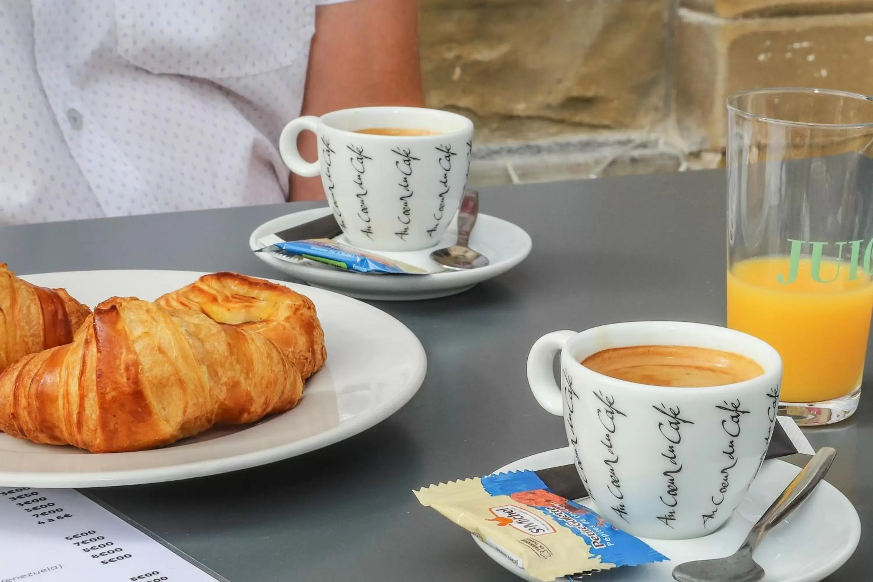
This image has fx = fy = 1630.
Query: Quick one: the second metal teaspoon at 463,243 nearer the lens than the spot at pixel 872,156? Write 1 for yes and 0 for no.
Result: 0
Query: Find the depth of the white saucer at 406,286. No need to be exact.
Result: 86 cm
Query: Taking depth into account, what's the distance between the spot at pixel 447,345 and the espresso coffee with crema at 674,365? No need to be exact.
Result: 20 cm
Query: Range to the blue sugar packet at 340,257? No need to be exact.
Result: 86 cm
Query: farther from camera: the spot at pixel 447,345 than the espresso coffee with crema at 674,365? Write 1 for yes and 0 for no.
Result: 1
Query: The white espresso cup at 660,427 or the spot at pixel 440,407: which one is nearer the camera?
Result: the white espresso cup at 660,427
